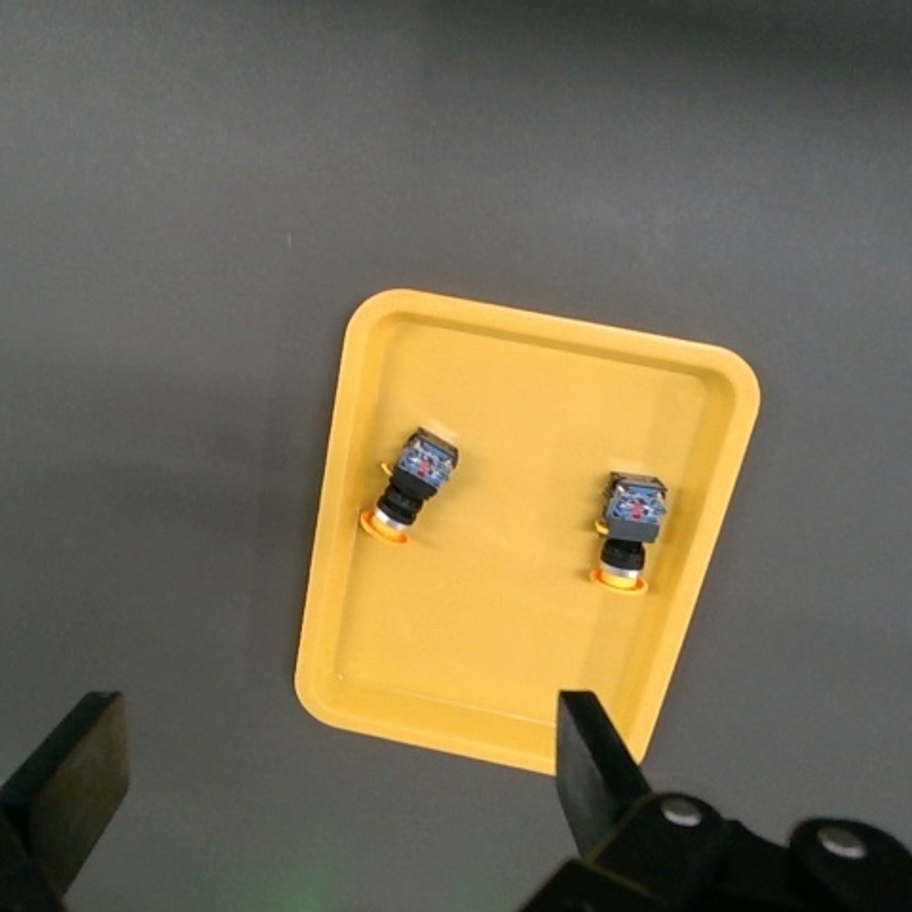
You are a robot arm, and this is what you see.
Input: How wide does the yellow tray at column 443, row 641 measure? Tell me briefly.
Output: About 0.27 m across.
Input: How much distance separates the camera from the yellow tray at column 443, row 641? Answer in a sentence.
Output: Its depth is about 0.57 m.
